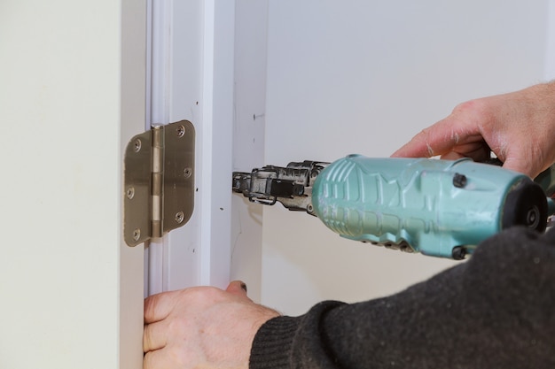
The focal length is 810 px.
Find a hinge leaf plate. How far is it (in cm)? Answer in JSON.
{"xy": [160, 185], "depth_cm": 66.5}
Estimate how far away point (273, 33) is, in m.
0.87
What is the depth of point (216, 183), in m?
0.71
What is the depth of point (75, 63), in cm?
63.9
